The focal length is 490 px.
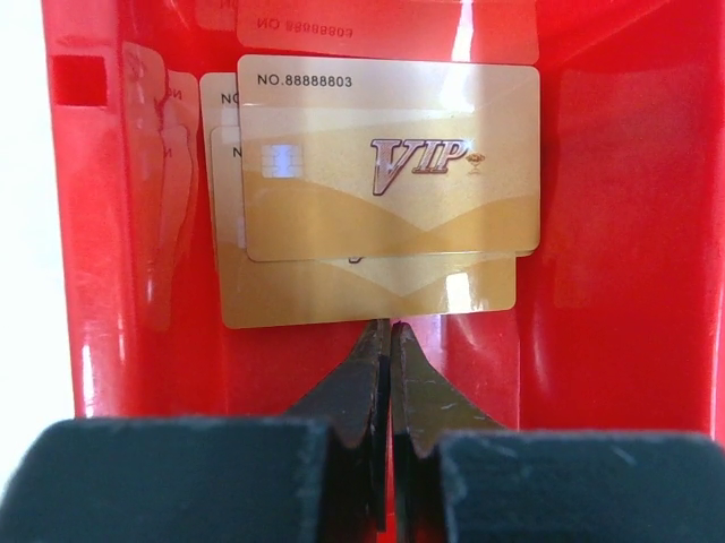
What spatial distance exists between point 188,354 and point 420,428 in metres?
0.06

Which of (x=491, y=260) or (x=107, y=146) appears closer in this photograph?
(x=107, y=146)

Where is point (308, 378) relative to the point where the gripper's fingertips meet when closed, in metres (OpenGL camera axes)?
(-0.024, -0.013, 0.000)

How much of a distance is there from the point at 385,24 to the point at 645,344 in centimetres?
10.5

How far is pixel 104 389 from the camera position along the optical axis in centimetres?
7.7

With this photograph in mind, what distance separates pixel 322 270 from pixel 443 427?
0.228 ft

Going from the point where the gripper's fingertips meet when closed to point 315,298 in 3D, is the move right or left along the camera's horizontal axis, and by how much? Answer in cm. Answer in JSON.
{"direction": "left", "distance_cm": 2.1}

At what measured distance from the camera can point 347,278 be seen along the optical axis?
13.5 centimetres

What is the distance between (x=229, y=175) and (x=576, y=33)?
0.10 meters

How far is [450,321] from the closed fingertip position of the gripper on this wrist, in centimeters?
2.2

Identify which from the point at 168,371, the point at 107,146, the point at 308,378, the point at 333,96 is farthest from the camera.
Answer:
the point at 308,378

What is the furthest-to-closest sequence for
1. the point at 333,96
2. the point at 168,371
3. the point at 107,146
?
the point at 333,96, the point at 168,371, the point at 107,146

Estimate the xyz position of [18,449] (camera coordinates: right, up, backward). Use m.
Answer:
(-0.102, -0.053, -0.150)

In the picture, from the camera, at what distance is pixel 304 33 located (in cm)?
12.9

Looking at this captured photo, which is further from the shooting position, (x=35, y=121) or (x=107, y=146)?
(x=35, y=121)

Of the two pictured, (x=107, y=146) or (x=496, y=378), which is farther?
(x=496, y=378)

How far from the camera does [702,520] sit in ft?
0.09

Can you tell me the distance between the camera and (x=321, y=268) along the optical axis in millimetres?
133

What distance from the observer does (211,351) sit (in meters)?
0.13

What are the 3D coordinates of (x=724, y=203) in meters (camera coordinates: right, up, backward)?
(0.070, 0.013, -0.090)

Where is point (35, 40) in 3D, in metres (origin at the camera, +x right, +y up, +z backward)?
(-0.091, 0.064, -0.140)

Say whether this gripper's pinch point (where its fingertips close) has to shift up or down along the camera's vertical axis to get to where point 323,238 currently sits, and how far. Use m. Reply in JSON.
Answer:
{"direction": "up", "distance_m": 0.028}

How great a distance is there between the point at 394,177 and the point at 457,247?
0.03m

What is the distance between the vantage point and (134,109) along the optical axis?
77mm

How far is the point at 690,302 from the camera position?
96 mm

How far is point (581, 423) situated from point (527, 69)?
102 mm

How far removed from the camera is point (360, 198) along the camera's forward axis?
13.3 cm
